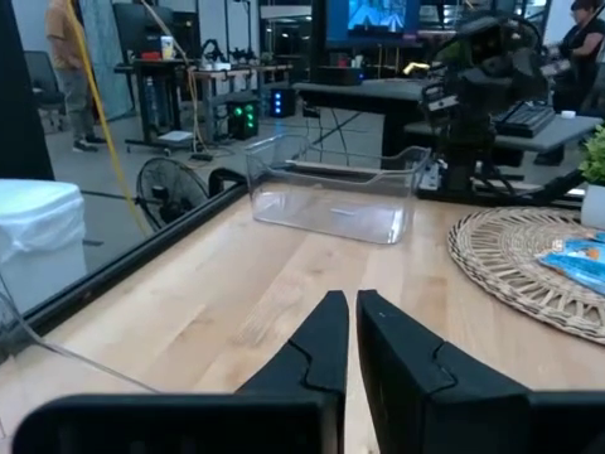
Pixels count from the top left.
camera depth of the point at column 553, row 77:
51 cm
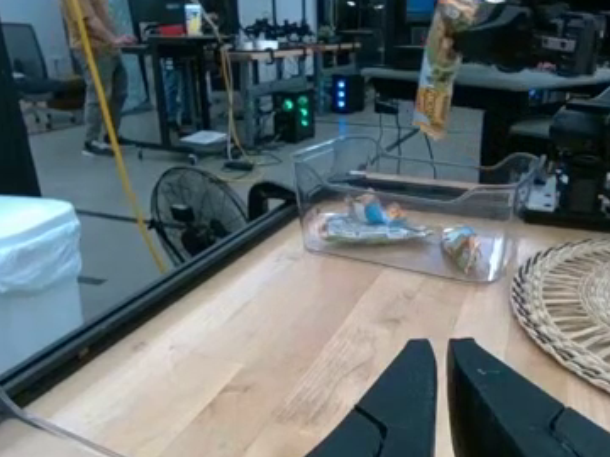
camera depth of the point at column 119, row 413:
38 cm
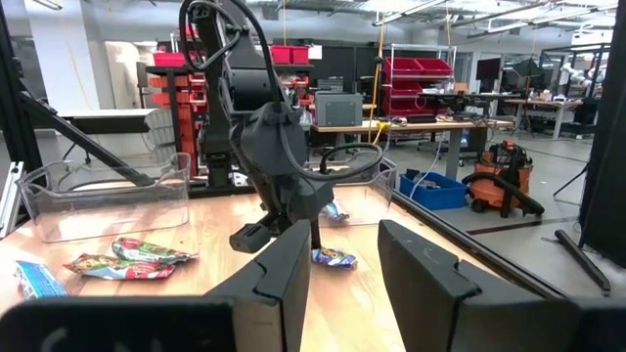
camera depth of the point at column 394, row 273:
9 cm
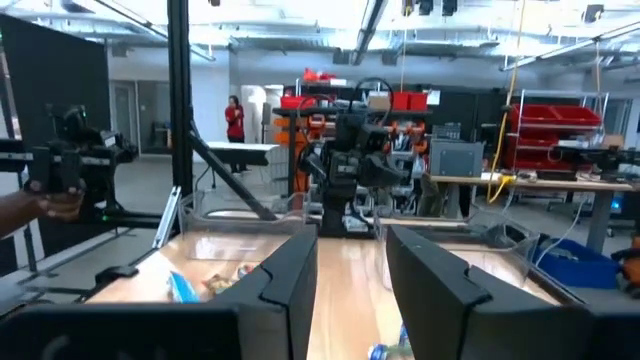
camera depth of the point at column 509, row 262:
55 cm
